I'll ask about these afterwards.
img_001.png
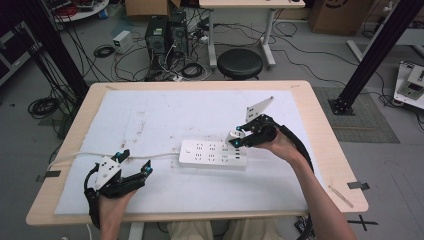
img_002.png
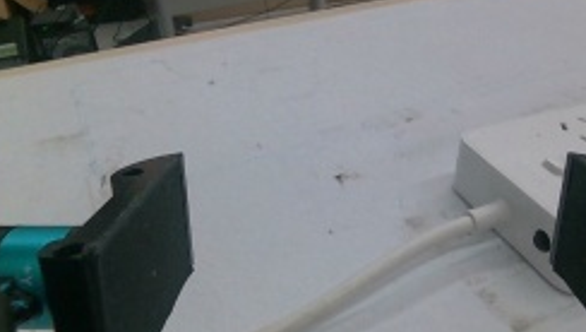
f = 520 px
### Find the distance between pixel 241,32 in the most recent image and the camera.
Looking through the camera, pixel 241,32 in the most recent image is about 47.5 centimeters away.

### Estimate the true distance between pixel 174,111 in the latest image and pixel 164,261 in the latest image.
The distance separating pixel 174,111 in the latest image and pixel 164,261 in the latest image is roughly 27.6 centimeters.

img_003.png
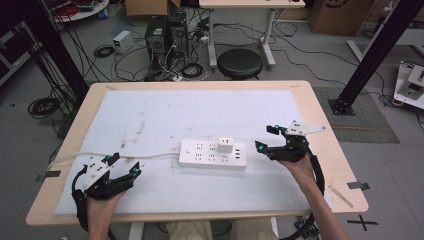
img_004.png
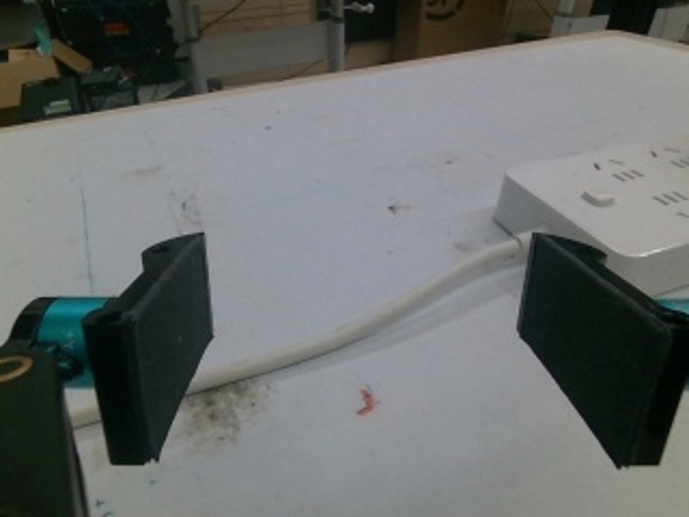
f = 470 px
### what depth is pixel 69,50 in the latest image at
Along the camera's viewing axis, pixel 69,50 in the latest image is 211.9 centimeters out.

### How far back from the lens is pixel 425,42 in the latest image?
Looking through the camera, pixel 425,42 in the latest image is about 242.2 centimeters away.

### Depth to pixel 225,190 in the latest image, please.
By my estimate, pixel 225,190 in the latest image is 30.2 centimeters from the camera.

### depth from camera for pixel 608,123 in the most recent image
From the lens, pixel 608,123 in the most recent image is about 38.6 centimeters away.

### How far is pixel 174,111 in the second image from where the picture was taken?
By my estimate, pixel 174,111 in the second image is 35.4 centimeters from the camera.

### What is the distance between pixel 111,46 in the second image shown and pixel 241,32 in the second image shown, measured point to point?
The estimated distance from pixel 241,32 in the second image shown to pixel 111,46 in the second image shown is 199.7 centimeters.

